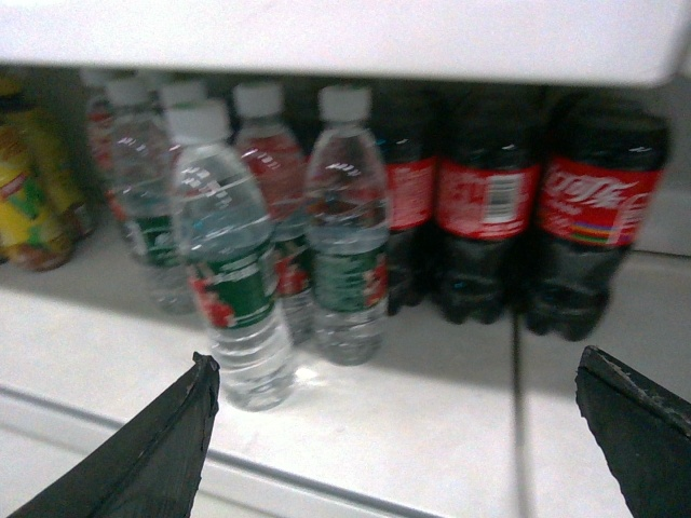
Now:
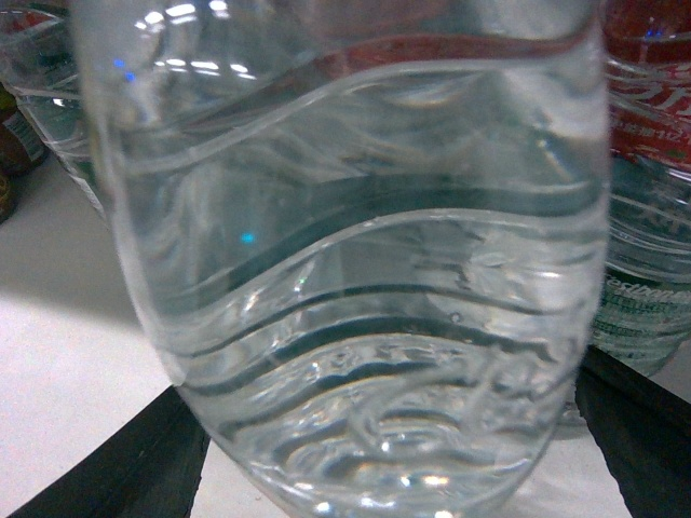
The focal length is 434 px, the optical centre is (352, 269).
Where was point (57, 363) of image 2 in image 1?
[94, 333]
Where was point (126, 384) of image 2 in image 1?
[131, 342]
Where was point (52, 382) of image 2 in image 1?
[91, 341]
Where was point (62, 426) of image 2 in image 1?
[94, 358]
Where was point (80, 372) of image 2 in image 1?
[106, 337]
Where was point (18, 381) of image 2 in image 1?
[72, 340]
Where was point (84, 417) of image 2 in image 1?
[107, 355]
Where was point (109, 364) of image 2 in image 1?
[123, 334]
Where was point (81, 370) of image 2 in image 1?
[107, 336]
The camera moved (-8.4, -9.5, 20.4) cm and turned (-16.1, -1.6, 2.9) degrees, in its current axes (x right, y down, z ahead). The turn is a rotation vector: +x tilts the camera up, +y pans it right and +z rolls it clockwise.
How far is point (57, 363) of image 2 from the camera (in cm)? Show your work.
In image 1: (94, 333)
Lens distortion: small
With the camera's turn undone = (94, 333) rotated by (16.1, 1.6, -2.9) degrees = (112, 223)
Shift in y = 223 - 363 = -140 px
Pixels from centre = 223 - 269 = -46 px
Depth = (focal length × move down - pixels from centre × move ahead) / shift = (434 × (-9.5) - (-46) × 20.4) / (-140) = (-4123 - (-938.4)) / (-140) = -3184.6 / (-140) = 22.7 cm
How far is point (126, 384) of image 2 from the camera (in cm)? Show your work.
In image 1: (131, 342)
Lens distortion: small
With the camera's turn undone = (131, 342) rotated by (16.1, 1.6, -2.9) degrees = (149, 230)
Shift in y = 230 - 384 = -154 px
Pixels from centre = 230 - 269 = -39 px
Depth = (focal length × move down - pixels from centre × move ahead) / shift = (434 × (-9.5) - (-39) × 20.4) / (-154) = (-4123 - (-795.6)) / (-154) = -3327.4 / (-154) = 21.6 cm
